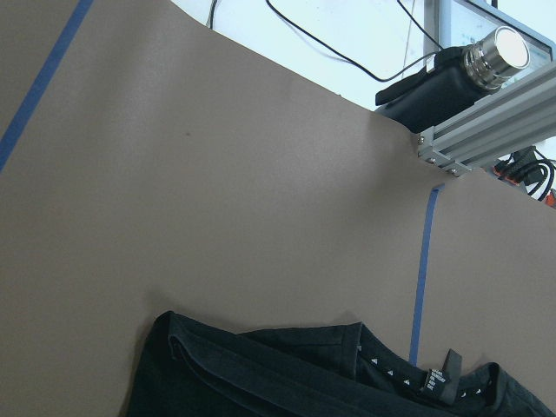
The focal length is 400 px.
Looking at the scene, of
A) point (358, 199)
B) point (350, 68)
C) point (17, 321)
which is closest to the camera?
point (17, 321)

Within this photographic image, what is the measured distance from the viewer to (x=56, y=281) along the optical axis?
29.3 centimetres

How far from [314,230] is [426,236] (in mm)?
142

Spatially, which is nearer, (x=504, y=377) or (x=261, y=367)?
(x=261, y=367)

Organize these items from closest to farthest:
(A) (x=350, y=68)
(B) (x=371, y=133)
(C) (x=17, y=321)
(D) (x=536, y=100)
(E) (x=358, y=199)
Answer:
(C) (x=17, y=321) < (D) (x=536, y=100) < (E) (x=358, y=199) < (B) (x=371, y=133) < (A) (x=350, y=68)

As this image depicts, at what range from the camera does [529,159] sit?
63.8 cm

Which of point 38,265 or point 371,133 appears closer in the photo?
point 38,265

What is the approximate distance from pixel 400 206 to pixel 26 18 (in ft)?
1.277

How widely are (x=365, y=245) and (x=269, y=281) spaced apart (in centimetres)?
11.3

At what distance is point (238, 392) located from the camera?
1.058ft

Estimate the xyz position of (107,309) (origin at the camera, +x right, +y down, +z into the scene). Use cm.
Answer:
(-12.8, 7.4, 30.3)

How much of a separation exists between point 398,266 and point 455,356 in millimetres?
113

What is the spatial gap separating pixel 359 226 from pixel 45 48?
323mm

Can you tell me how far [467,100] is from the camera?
0.424m

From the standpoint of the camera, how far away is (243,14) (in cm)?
55.1

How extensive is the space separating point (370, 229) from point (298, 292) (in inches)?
4.22

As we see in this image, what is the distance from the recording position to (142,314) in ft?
1.025

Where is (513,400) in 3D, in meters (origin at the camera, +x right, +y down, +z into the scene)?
(0.257, 0.207, 0.438)

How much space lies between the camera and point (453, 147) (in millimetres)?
443

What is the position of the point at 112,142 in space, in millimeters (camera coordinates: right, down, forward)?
(-137, -56, 333)

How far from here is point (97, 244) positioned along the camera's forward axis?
1.019ft

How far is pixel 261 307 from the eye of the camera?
13.87 inches

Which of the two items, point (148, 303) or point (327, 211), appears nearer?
point (148, 303)
